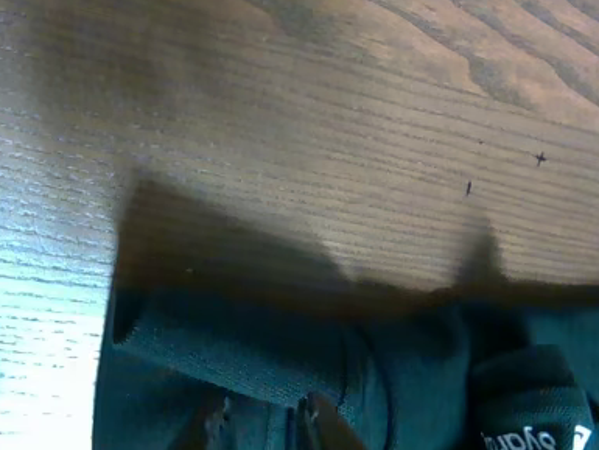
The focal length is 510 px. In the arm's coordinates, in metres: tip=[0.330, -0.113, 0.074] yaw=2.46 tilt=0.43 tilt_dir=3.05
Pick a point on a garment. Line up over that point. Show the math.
Garment: at (528, 410)
Spot straight below the gripper: (185, 302)
Error right in the picture ≈ 0.116 m
Error up in the picture ≈ -0.044 m
Picture right, in the arm's axes = (cos(yaw), sin(yaw)) = (cos(2.46), sin(2.46)) = (-0.777, 0.630)
Picture up, in the arm's axes = (-sin(yaw), cos(yaw)) = (-0.630, -0.777)
Move = error right × picture right + error up × picture up = 0.116 × (-0.777, 0.630) + (-0.044) × (-0.630, -0.777) = (-0.062, 0.107) m
Goal = tip + move = (0.330, -0.113) + (-0.062, 0.107) = (0.268, -0.006) m
Length of the move = √((-0.062)² + 0.107²) = 0.124 m
Lined up already (within 0.02 m)? 0.124 ≥ 0.02, so no
